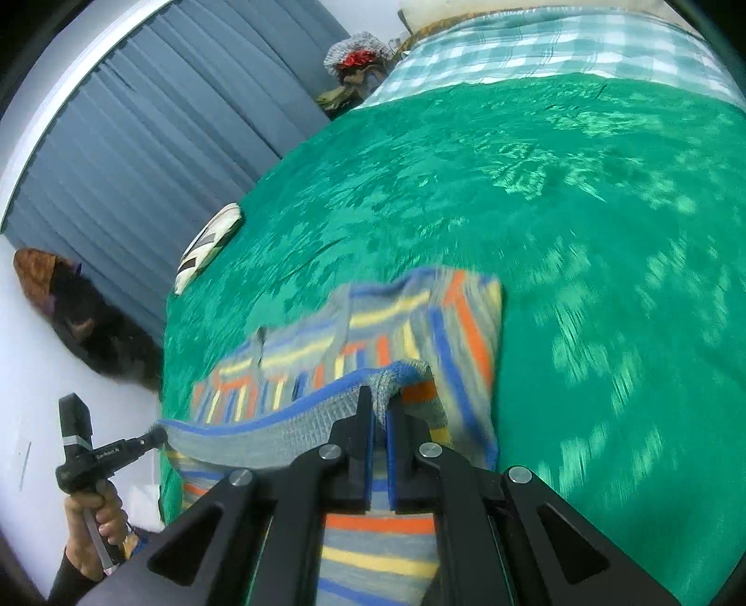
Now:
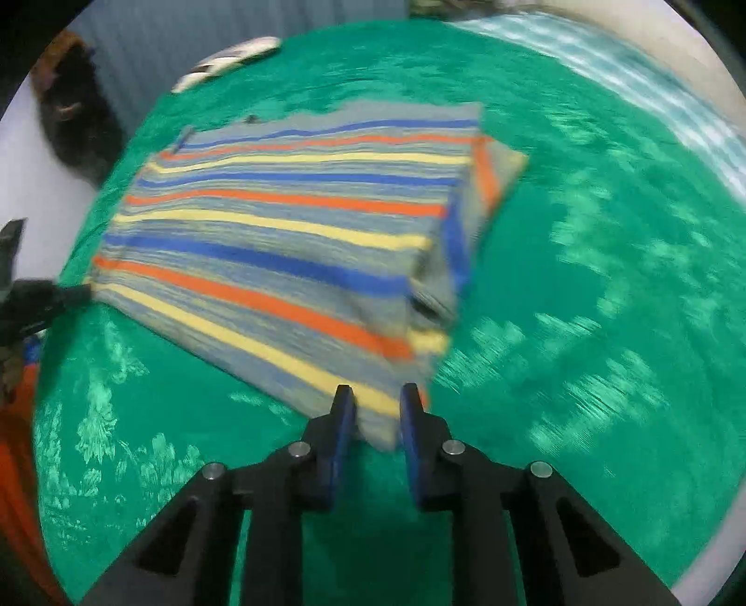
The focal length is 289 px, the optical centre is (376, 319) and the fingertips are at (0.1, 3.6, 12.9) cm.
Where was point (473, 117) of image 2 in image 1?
[438, 258]
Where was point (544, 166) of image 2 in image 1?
[522, 272]
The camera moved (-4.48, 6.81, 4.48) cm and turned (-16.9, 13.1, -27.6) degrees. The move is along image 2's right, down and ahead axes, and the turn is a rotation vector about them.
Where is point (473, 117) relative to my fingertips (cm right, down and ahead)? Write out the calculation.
Match in image 1: (438, 258)
Lens distortion: too large to triangulate
Estimated depth ≈ 19.4 cm
Right of the camera ≈ 8.3 cm
Down from the camera ≈ -17.4 cm
Offset = (right, down, depth) - fingertips = (8.3, -17.4, 19.4) - (0.1, 3.6, 12.9) = (8.2, -21.0, 6.5) cm
Is that point where the fingertips would close? no
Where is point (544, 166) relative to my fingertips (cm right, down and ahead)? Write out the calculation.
Match in image 1: (522, 272)
Lens distortion: too large to triangulate
Estimated depth ≈ 17.1 cm
Right of the camera ≈ 12.9 cm
Down from the camera ≈ -11.7 cm
Offset = (right, down, depth) - fingertips = (12.9, -11.7, 17.1) - (0.1, 3.6, 12.9) = (12.8, -15.3, 4.2) cm
Is that point where the fingertips would close? no
